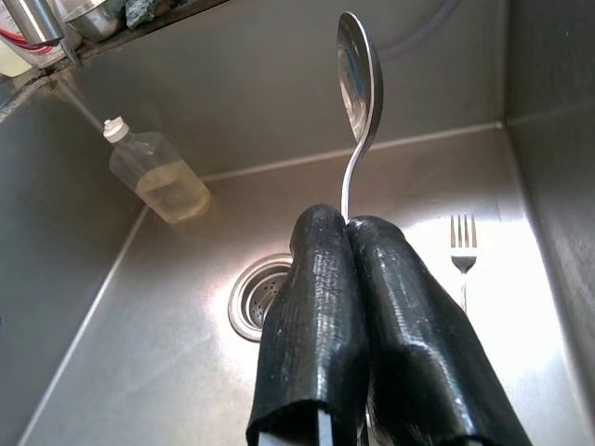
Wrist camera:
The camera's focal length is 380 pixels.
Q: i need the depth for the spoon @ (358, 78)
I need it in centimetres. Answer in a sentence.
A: Seen from the camera, the spoon @ (358, 78) lies at a depth of 12.9 centimetres.
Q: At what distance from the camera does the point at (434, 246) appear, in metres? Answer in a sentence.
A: In camera coordinates, the point at (434, 246) has a depth of 0.368 metres.
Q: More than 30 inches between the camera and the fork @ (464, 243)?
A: no
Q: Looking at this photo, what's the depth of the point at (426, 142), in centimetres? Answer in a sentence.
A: The point at (426, 142) is at a depth of 45.7 centimetres.
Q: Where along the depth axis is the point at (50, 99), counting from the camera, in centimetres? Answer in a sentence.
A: From the lens, the point at (50, 99) is about 46.6 centimetres away.
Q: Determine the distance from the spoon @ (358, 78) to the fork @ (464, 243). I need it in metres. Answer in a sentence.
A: The vector from the spoon @ (358, 78) to the fork @ (464, 243) has a length of 0.276 metres.
